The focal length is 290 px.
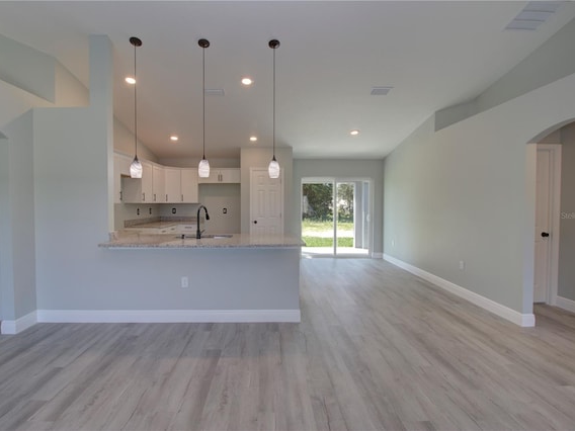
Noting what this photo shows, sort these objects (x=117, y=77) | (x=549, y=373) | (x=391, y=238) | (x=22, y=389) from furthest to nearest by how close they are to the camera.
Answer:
(x=391, y=238) → (x=117, y=77) → (x=549, y=373) → (x=22, y=389)

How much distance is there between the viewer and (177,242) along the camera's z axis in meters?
2.88

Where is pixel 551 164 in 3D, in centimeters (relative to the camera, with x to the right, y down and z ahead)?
(347, -67, 396)

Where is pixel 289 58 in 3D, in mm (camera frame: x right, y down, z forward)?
(10, -1869, 3394)

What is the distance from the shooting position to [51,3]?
2.57 meters

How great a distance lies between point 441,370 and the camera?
2.35 metres

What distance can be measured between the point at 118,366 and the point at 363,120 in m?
4.88

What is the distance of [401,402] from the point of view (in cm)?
197

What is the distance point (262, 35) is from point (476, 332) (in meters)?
3.86

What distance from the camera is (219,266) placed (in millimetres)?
3190

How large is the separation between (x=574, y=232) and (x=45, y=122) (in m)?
6.38

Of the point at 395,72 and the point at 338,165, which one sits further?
the point at 338,165

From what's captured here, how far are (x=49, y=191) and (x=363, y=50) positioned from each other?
12.7 feet

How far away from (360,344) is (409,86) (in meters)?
3.45

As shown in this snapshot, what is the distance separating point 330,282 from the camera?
4.87 metres

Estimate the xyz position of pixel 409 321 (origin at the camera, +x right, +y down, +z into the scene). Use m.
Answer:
(1.39, 1.21, 3.34)

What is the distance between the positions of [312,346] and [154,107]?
4151mm

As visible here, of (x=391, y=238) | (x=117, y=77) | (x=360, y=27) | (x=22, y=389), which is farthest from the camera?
(x=391, y=238)

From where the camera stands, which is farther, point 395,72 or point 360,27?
point 395,72

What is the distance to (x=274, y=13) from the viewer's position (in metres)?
2.76

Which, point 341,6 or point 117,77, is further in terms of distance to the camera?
point 117,77

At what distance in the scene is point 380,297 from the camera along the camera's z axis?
415cm

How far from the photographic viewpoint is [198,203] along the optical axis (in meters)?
6.46
